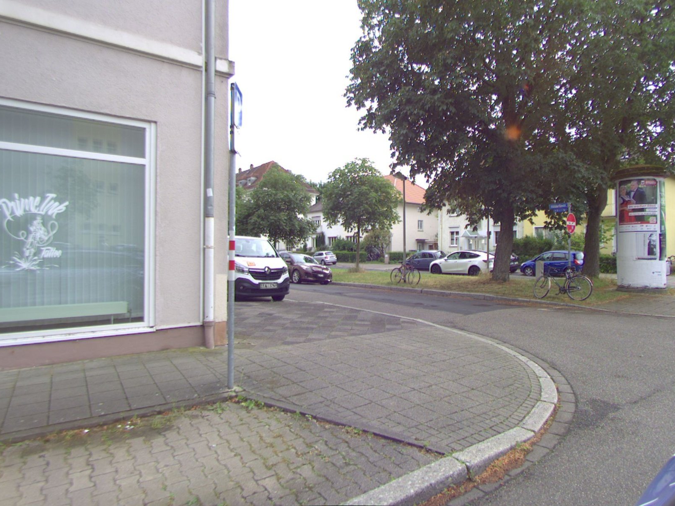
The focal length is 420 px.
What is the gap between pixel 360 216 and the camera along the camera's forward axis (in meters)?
25.3

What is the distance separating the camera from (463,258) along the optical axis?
982 inches

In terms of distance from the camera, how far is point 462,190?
1646 cm

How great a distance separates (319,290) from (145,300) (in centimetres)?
1016

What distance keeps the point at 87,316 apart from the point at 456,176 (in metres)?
14.4

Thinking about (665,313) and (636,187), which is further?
(636,187)

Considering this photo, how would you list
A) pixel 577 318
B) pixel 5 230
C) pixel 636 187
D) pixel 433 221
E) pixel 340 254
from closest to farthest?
pixel 5 230
pixel 577 318
pixel 636 187
pixel 340 254
pixel 433 221

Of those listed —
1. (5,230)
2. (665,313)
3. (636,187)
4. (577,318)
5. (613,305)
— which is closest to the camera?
(5,230)

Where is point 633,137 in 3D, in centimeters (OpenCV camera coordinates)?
(1133, -424, 1559)

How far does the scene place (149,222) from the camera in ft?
18.5

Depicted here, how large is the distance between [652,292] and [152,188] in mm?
14904

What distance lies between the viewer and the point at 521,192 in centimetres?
1461

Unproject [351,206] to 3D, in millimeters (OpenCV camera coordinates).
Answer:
(802, -2543, 23817)

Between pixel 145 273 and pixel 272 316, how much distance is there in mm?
3408

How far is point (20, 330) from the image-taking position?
5140 mm

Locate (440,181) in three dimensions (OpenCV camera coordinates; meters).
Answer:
(4.27, -2.83, 17.19)

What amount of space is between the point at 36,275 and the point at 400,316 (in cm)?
647

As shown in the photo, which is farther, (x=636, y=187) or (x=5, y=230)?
(x=636, y=187)

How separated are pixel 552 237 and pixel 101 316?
35390 millimetres

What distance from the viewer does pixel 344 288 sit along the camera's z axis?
1647cm

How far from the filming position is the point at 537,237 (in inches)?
1316

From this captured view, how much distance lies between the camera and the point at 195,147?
5.92m

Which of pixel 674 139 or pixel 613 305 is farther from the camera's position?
pixel 674 139
